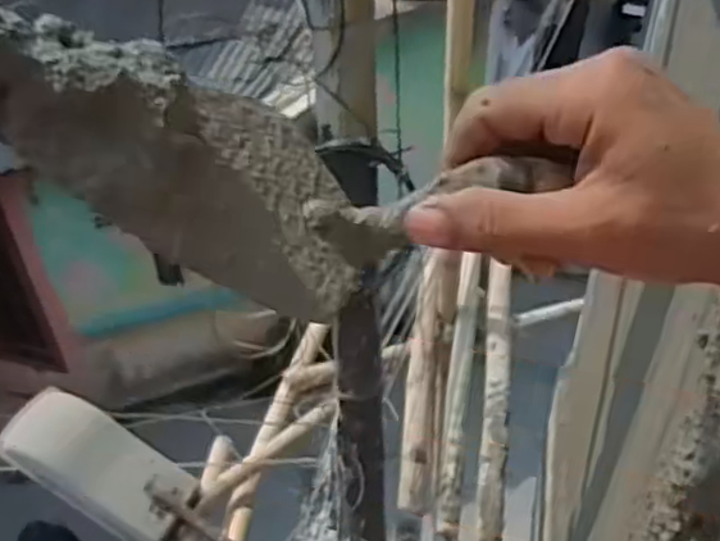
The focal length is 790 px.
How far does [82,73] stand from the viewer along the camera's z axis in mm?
206

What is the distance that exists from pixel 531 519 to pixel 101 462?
4.393 ft

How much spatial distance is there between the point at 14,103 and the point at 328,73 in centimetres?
94.0

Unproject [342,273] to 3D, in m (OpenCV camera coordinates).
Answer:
(-0.007, 0.003, 0.269)

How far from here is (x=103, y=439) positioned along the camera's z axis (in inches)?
46.92

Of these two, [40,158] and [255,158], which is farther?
[255,158]

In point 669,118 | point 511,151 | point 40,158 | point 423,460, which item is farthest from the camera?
point 423,460

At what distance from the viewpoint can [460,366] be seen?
80.89 inches

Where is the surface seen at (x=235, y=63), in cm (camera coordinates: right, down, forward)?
(-17.8, -27.8, 114.9)

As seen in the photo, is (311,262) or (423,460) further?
(423,460)

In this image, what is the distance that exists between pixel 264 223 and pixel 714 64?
36.80 inches

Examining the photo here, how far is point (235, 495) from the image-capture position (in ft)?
6.16

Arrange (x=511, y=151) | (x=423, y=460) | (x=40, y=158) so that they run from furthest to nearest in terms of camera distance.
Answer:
1. (x=423, y=460)
2. (x=511, y=151)
3. (x=40, y=158)

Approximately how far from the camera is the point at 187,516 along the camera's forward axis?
3.857ft

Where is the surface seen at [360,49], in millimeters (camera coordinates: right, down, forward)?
(-3, -290, 1132)

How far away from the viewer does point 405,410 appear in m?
1.93

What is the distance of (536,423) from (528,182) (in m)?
2.00

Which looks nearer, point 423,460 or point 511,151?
point 511,151

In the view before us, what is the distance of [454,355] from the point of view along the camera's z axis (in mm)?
2080

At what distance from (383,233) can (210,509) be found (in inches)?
66.03

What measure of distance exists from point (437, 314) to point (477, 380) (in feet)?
0.70

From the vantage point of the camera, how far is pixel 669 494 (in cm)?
83.7

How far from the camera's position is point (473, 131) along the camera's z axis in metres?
0.27
